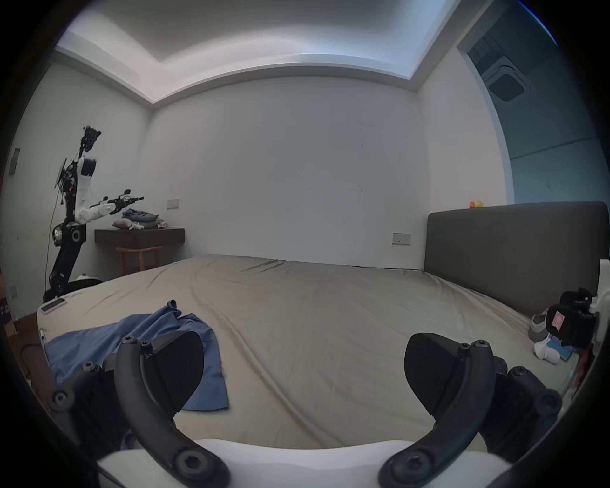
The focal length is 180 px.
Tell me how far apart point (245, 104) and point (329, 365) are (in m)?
2.038

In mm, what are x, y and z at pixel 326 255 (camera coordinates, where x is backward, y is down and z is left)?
(-1454, 87, -168)

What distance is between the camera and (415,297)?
750 mm

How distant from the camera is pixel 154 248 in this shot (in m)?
1.137

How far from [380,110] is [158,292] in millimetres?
2104

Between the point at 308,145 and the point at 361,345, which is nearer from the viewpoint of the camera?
the point at 361,345

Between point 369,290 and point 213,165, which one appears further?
point 213,165

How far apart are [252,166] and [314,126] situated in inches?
25.42

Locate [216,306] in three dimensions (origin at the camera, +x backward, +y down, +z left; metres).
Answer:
(-0.584, 0.223, 0.321)

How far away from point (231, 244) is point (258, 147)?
2.899ft

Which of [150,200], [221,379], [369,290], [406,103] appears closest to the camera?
[221,379]

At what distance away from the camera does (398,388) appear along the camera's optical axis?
0.840 ft

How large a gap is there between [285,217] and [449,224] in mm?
1263

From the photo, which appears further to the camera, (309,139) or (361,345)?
(309,139)

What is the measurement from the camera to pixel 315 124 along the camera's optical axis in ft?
4.445

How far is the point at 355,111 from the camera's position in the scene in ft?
4.325

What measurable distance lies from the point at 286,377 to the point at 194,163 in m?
1.879

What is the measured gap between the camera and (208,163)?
143.7 cm

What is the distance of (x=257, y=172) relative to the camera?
1.423 meters

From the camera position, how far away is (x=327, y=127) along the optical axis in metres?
1.353

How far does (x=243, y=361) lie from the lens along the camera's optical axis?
1.101 feet

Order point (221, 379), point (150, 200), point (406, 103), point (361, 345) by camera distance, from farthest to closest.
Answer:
1. point (150, 200)
2. point (406, 103)
3. point (361, 345)
4. point (221, 379)

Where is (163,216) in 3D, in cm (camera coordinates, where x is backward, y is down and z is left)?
(-151.6, -30.2, 149.2)
